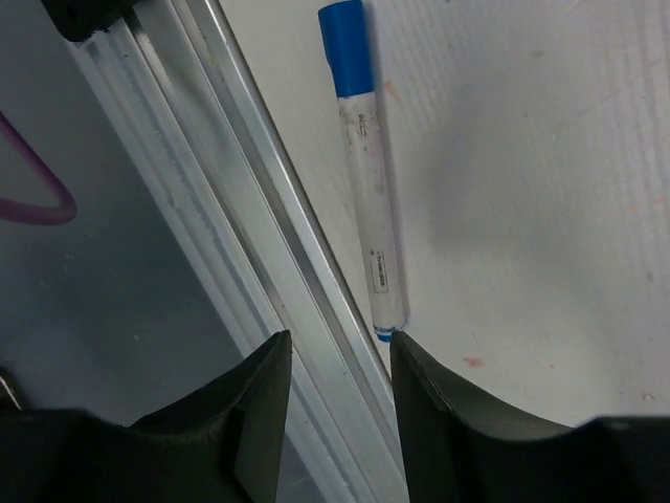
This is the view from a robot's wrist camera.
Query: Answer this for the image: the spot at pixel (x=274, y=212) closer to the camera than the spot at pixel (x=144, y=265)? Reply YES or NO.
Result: YES.
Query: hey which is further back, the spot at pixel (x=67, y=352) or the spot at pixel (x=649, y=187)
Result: The spot at pixel (x=67, y=352).
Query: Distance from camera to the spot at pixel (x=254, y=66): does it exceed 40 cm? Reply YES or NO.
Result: NO.
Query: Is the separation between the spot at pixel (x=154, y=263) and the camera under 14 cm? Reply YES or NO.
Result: NO.
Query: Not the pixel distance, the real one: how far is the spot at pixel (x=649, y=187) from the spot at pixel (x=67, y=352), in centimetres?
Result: 42.7 cm.
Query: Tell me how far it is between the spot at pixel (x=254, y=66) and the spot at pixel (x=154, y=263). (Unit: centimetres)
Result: 14.4 cm.
